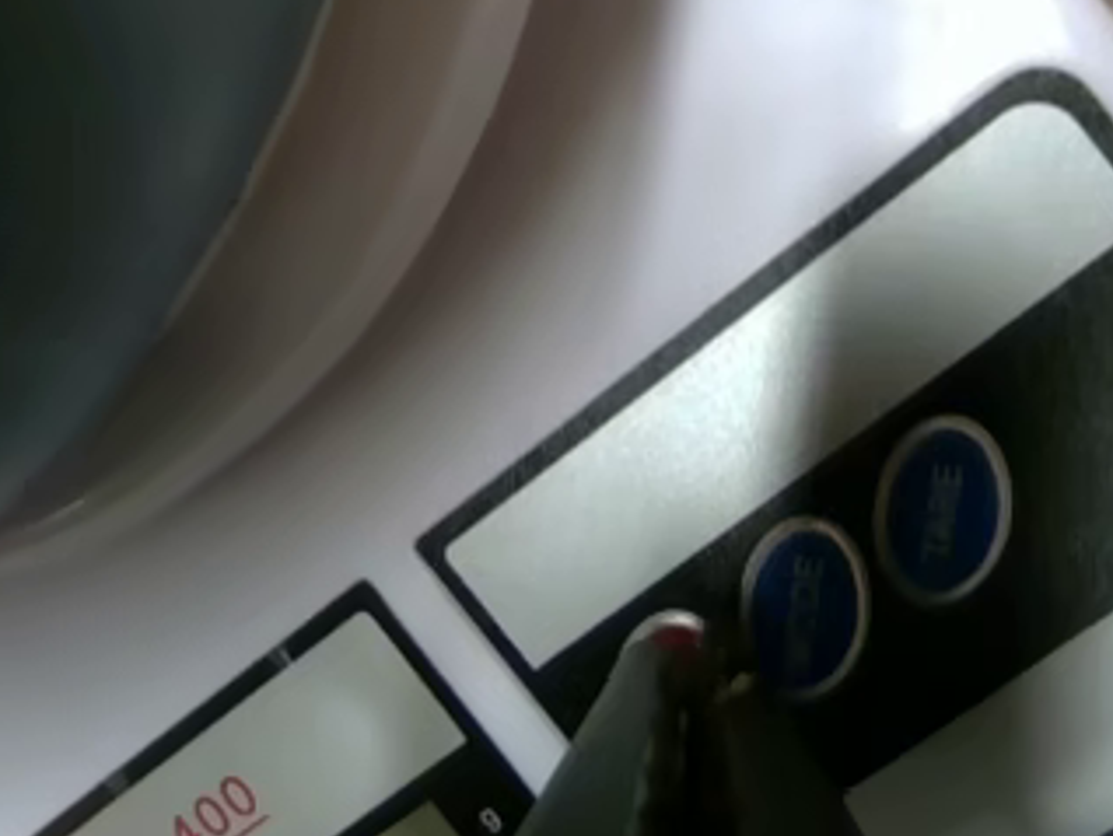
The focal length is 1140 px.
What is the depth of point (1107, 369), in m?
0.090
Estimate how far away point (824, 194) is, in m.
0.092
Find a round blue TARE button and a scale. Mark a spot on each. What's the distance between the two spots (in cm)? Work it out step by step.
Round blue TARE button: pixel (939, 494), depth ≈ 9.3 cm
Scale: pixel (855, 211), depth ≈ 9.2 cm
Offset across the image ≈ 2.4 cm
Depth offset = 9.3 - 9.2 = 0.1 cm
Straight-line distance = √(offset across the image² + depth offset²) = √(2.4² + 0.1²) = 2.4 cm
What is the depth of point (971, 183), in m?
0.090
